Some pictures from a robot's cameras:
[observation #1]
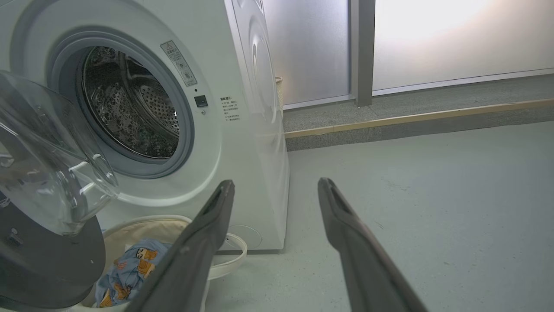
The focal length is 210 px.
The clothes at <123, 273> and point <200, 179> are 9.4 inches apart.
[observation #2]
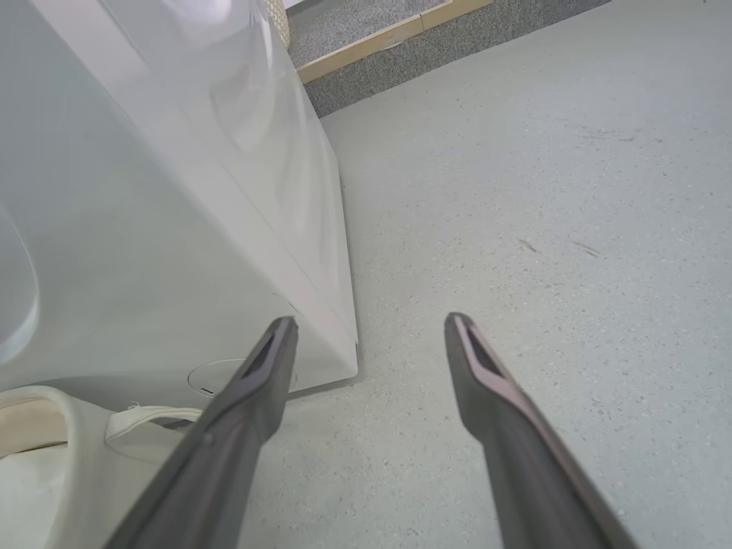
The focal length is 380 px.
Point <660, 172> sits 18.9 inches from the camera.
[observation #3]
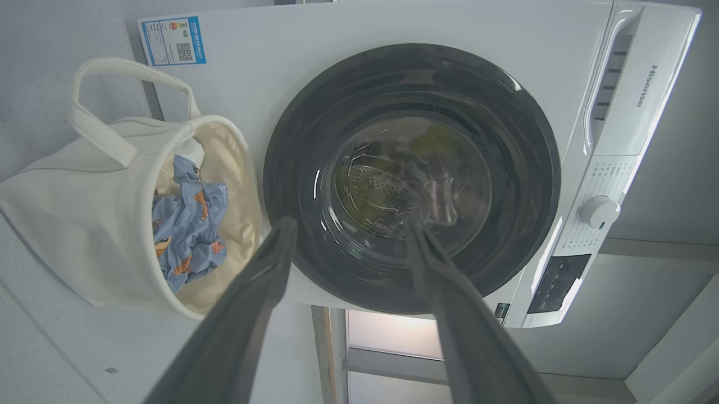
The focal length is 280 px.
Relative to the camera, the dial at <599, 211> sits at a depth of 18.6 inches.
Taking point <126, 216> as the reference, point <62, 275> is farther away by 2.6 inches.
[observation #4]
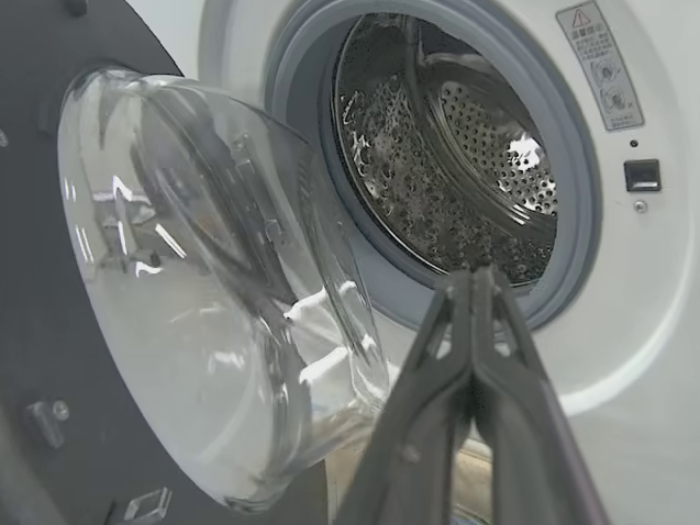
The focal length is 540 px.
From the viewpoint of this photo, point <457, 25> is 13.5 inches away.
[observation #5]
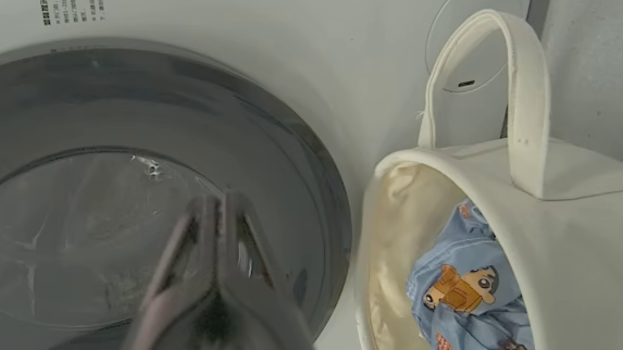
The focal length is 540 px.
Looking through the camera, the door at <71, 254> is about 20.0 inches away.
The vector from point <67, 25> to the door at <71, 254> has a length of 9.8 inches.
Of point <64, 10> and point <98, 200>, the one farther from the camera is point <98, 200>.
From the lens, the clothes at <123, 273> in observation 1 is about 16.2 inches away.
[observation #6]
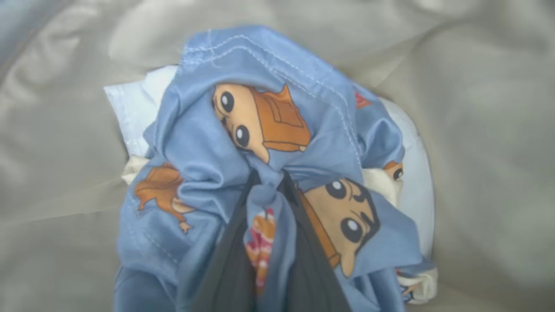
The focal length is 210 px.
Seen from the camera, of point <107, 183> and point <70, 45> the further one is point <107, 183>.
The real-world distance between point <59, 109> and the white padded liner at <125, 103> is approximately 1.7 inches.
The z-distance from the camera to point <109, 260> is 6.9 inches.
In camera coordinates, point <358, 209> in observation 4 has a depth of 23.6 inches.
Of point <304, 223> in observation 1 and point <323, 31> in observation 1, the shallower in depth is point <304, 223> in observation 1.
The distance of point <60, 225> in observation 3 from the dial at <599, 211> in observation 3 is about 30.4 inches.
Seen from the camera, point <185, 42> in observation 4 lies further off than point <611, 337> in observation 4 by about 4.0 inches.
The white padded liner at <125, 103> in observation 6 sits 6.9 inches from the camera.
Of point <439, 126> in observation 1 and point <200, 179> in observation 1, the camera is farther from point <439, 126> in observation 1.
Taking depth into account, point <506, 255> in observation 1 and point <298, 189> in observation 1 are 24.8 inches apart.
